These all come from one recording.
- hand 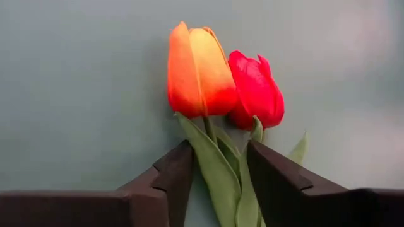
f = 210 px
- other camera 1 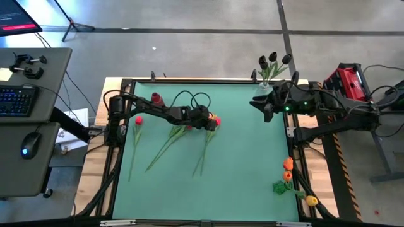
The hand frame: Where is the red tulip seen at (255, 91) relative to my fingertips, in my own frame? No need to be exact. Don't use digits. Sixteen millimetres to the right, thirty-two millimetres up, two millimetres forward.
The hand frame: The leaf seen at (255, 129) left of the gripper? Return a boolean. False
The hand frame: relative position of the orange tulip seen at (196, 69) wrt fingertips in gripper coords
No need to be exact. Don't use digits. Thirteen millimetres to the left, forty-four millimetres up, nine millimetres back.
